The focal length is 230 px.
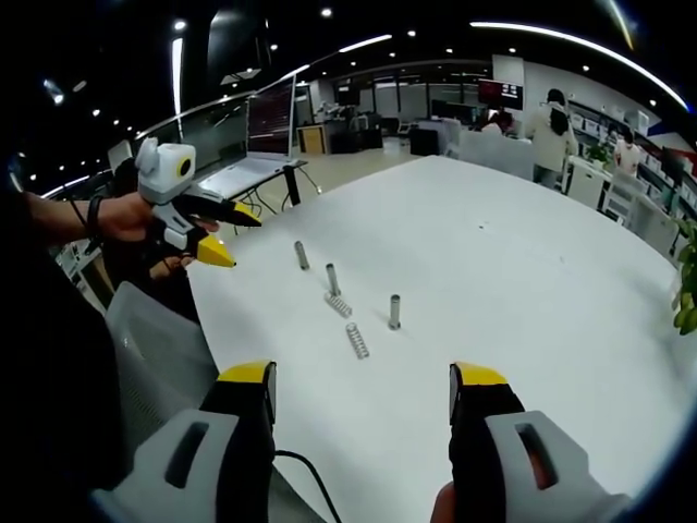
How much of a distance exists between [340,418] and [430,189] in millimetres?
685

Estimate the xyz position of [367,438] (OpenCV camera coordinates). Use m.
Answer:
(0.011, 0.184, 0.196)

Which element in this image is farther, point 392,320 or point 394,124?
point 394,124

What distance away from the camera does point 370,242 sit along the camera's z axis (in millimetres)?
481

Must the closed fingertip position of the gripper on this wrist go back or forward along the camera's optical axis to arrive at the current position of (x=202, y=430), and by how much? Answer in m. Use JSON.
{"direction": "back", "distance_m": 0.079}

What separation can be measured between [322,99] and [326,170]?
2.990m

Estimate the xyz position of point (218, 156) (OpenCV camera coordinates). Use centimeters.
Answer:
(-353.0, -278.8, 458.9)

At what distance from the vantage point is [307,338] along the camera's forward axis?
12.19 inches

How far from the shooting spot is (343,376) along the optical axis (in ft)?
0.853

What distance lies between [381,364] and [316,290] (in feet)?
0.572

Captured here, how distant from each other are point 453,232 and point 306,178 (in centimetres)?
340.9

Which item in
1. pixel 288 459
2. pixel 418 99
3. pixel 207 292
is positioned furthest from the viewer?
pixel 418 99

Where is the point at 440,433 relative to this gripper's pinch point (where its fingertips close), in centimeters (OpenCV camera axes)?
(8.5, 11.8, 6.3)

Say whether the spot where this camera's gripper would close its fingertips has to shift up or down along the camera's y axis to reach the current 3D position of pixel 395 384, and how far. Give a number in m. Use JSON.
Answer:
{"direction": "down", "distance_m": 0.078}

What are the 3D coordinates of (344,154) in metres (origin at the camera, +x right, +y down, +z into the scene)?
(-0.279, -2.439, 4.602)

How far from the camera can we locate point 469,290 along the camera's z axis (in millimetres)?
346

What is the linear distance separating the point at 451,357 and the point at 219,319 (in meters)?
0.373

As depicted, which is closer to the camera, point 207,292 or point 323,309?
point 323,309

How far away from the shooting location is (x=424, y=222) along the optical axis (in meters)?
0.526

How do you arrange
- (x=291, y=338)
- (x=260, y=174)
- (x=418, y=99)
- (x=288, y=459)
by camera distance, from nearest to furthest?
(x=288, y=459) → (x=291, y=338) → (x=260, y=174) → (x=418, y=99)

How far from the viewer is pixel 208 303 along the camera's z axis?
0.380 m

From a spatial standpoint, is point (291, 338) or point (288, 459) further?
point (291, 338)

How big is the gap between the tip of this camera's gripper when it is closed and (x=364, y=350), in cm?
16.3

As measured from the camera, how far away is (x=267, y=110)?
0.538m

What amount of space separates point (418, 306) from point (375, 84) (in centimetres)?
621.7

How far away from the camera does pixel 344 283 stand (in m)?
0.391

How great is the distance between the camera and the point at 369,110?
4919 millimetres
